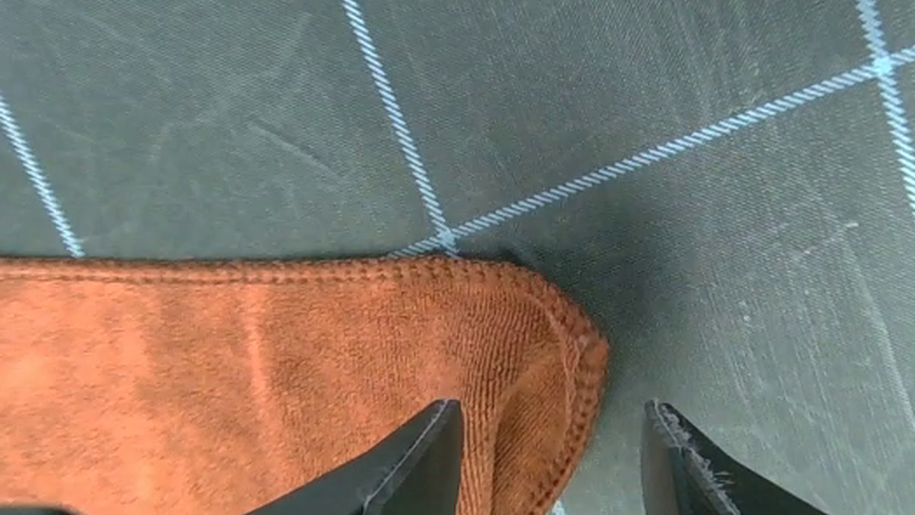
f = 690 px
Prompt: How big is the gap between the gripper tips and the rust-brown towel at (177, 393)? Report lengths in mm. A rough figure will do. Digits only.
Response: 117

